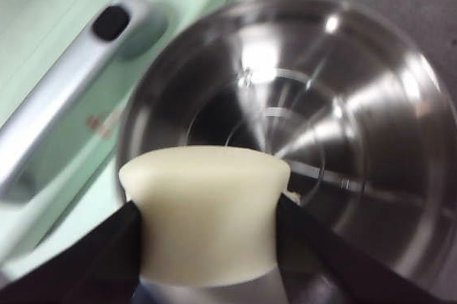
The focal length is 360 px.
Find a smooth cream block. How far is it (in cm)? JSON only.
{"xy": [206, 198], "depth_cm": 9.5}
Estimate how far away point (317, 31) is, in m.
0.183
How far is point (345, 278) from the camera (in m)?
0.072
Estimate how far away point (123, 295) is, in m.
0.096
